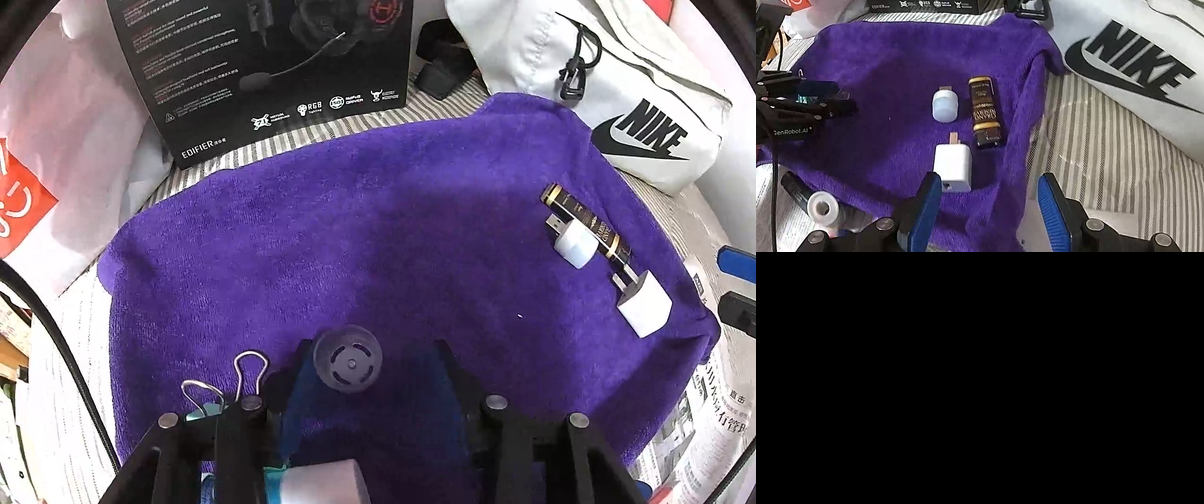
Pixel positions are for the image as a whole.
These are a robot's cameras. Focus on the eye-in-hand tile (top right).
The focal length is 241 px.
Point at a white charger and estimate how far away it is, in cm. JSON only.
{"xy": [953, 167], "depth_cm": 16.7}
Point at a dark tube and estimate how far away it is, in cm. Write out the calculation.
Pixel: (985, 111)
Edge pixels: (971, 114), (997, 109)
Apparent size = √((997 − 971)² + (114 − 109)²) = 26 px
Real size ≈ 2.3 cm
Distance from the camera = focal length × real size / apparent size = 241 × 2.3 / 26 = 21.3 cm
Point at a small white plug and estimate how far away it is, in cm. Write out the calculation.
Pixel: (945, 105)
Edge pixels: (945, 86), (945, 122)
Apparent size = 122 − 86 = 36 px
Real size ≈ 3.3 cm
Distance from the camera = focal length × real size / apparent size = 241 × 3.3 / 36 = 22.1 cm
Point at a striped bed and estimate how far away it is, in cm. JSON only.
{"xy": [1121, 164], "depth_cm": 19.0}
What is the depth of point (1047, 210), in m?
0.10
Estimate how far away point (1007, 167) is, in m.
0.16
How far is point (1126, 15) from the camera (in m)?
0.15
